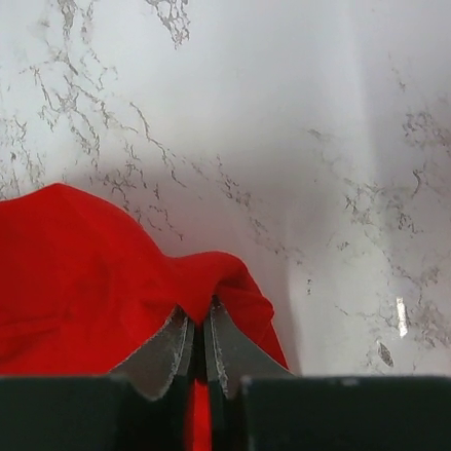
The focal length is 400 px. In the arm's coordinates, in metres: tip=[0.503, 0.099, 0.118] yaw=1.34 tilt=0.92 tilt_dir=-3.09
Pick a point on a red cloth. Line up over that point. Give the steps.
Red cloth: at (44, 283)
Going straight down, the gripper lands at: (260, 282)
Offset right in the picture ≈ -0.159 m
Offset up in the picture ≈ -0.004 m
Picture right, in the arm's axes = (cos(yaw), sin(yaw)) = (cos(1.34), sin(1.34)) = (0.229, 0.973)
Picture up, in the arm's axes = (-sin(yaw), cos(yaw)) = (-0.973, 0.229)
Move = offset right · picture right + offset up · picture up = -0.159 · (0.229, 0.973) + (-0.004) · (-0.973, 0.229) = (-0.033, -0.156) m
Target = tip + move = (0.503, 0.099) + (-0.033, -0.156) = (0.470, -0.057) m
Distance to move = √((-0.033)² + (-0.156)²) = 0.159 m
Lined up to begin with (within 0.02 m)? 0.159 ≥ 0.02, so no
